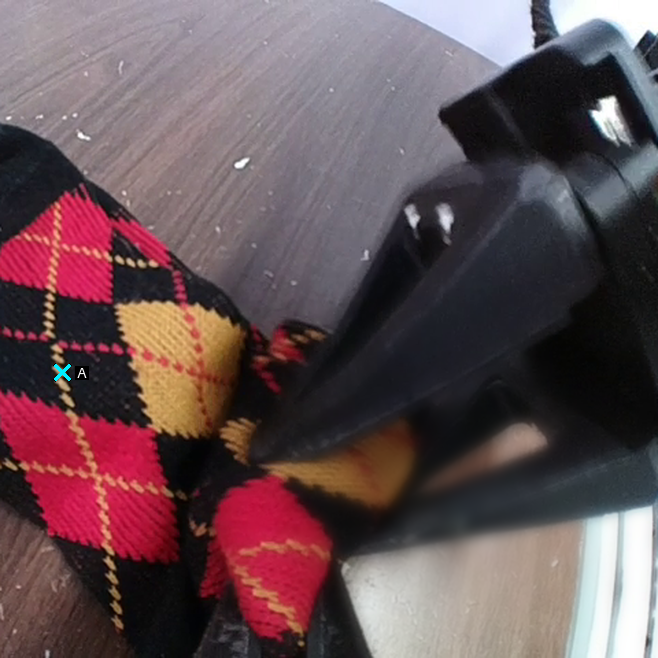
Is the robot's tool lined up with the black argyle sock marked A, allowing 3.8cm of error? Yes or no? no
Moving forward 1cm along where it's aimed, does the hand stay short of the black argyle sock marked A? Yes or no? yes
